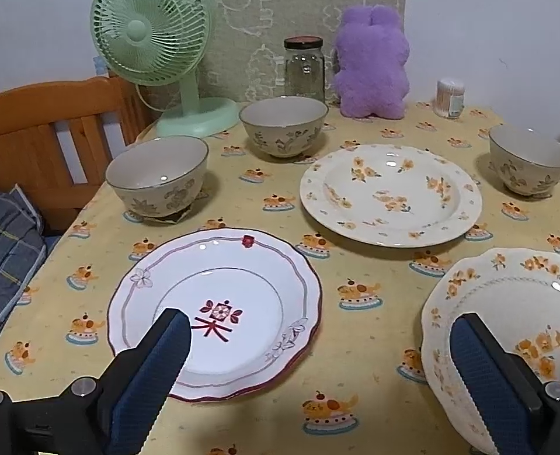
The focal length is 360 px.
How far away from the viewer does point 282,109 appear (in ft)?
1.762

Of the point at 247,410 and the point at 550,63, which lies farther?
the point at 550,63

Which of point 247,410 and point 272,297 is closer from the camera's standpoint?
point 247,410

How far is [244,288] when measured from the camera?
1.049 feet

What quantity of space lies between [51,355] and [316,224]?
310mm

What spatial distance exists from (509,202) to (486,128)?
25.5cm

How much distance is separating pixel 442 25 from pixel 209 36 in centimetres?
46.6

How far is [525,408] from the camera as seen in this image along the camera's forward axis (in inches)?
2.34

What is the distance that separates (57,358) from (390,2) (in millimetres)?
763

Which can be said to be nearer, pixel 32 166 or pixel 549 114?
pixel 549 114

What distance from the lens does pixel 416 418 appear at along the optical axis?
0.213 m

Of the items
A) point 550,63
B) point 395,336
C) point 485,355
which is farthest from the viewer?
point 550,63

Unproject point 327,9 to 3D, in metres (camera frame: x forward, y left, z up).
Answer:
(0.603, -0.083, 0.426)

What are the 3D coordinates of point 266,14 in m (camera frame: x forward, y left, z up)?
(0.621, 0.036, 0.418)

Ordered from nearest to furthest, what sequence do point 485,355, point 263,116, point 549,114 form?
point 485,355, point 263,116, point 549,114

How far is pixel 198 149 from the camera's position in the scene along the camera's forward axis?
1.385ft

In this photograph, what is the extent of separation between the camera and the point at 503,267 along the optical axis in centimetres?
28.1

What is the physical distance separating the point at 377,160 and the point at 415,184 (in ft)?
0.199

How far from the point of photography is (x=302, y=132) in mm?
459

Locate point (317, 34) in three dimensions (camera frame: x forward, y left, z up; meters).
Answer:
(0.639, -0.067, 0.383)

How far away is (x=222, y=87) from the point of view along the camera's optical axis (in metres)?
0.725

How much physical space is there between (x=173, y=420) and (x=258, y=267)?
156 mm

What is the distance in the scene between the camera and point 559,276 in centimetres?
26.1
